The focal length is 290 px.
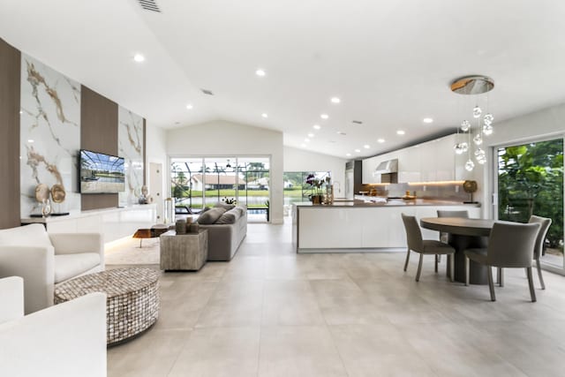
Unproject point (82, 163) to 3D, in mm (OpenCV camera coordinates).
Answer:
(-3610, -446, 5242)

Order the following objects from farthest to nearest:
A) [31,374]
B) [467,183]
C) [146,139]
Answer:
1. [146,139]
2. [467,183]
3. [31,374]

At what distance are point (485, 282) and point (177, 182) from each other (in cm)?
860

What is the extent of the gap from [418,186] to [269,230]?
13.3 ft

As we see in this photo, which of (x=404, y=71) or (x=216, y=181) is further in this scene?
(x=216, y=181)

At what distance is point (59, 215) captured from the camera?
14.1 feet

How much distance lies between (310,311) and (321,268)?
1460 millimetres

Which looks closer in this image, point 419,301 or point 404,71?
point 419,301

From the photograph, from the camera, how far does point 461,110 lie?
15.5 ft

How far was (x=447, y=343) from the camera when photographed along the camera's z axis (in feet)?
7.24

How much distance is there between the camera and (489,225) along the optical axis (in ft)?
11.2

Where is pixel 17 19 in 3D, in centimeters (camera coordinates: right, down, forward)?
(-311, -198, 340)

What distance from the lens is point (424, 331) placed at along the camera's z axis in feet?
7.81

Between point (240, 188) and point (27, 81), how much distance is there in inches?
243

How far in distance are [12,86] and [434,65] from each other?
17.7 feet

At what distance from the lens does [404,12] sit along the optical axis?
8.48ft

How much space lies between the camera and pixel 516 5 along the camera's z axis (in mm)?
2229

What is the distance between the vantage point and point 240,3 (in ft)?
9.68

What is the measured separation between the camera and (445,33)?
2.74m

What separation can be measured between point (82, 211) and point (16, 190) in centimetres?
140

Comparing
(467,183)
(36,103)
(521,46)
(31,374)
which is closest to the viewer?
(31,374)

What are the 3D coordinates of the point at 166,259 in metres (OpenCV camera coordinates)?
(-1.61, 0.98, 4.03)

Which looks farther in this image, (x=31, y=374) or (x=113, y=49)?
(x=113, y=49)
